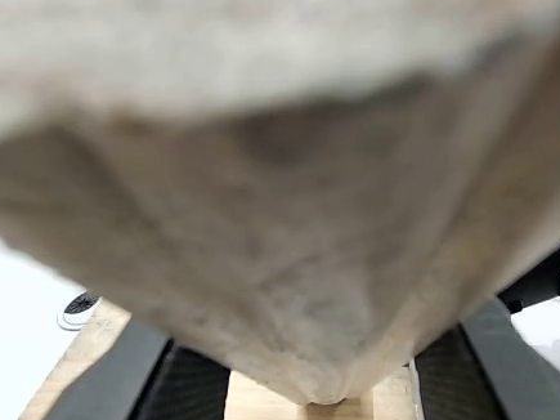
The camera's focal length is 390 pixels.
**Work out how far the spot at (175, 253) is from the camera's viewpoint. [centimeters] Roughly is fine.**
Its depth is about 5 centimeters.

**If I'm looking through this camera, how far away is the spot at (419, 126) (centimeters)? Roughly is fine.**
Depth: 4 centimeters.

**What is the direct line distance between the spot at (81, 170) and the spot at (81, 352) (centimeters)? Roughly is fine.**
approx 21 centimeters

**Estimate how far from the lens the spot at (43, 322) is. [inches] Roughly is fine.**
The depth is 13 inches.

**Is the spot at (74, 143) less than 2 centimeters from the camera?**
no

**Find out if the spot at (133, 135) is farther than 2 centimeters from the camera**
yes

